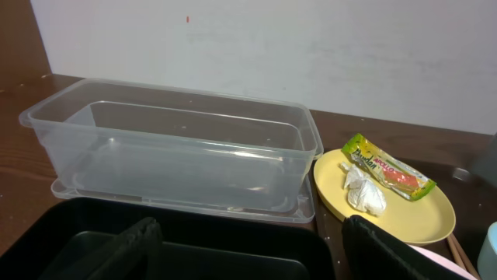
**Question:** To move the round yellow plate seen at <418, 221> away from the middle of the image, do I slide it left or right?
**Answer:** right

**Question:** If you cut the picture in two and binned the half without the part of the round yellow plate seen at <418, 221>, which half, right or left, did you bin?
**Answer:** left

